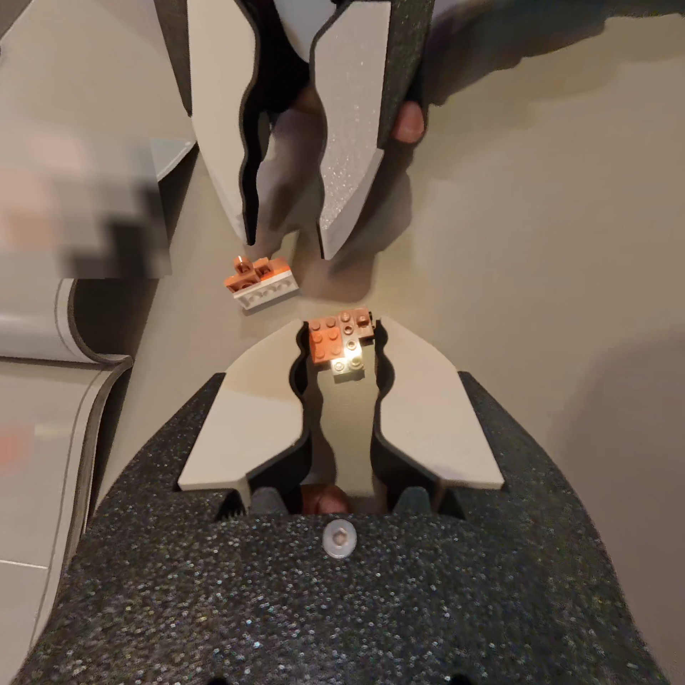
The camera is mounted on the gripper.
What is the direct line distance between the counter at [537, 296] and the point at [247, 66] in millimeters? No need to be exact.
166
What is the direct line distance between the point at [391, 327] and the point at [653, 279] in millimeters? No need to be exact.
147
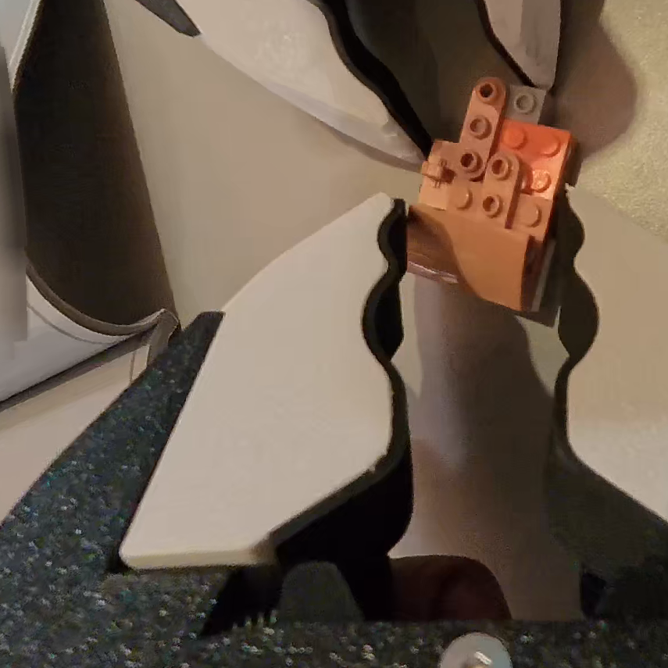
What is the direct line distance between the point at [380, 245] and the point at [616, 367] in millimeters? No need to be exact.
46
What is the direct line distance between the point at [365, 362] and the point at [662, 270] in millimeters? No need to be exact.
49
